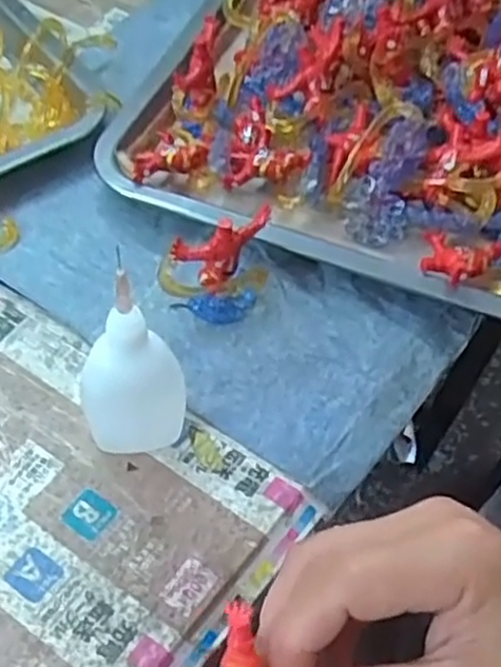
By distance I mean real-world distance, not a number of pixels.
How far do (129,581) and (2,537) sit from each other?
0.060 m

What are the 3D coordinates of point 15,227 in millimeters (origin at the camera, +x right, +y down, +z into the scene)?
(-131, -55, 413)

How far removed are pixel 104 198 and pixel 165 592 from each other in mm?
231

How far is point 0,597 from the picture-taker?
0.286 meters

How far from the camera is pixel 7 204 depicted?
1.395 feet

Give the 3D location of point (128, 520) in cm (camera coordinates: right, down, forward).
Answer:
(-5.4, 8.4, 31.5)

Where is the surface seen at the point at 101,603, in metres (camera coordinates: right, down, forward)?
(-0.062, 0.113, 0.289)

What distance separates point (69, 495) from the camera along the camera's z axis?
12.57 inches

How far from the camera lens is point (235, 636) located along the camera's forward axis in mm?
217

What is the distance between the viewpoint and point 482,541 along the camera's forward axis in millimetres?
222

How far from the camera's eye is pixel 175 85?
0.442 metres

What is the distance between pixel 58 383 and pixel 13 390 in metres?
0.022

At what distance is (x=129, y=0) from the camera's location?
55.4 cm

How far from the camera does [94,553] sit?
30.3 centimetres

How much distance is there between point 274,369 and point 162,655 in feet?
0.495

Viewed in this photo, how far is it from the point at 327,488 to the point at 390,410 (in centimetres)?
5.5

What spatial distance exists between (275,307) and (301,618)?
209 mm

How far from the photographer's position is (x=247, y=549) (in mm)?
310
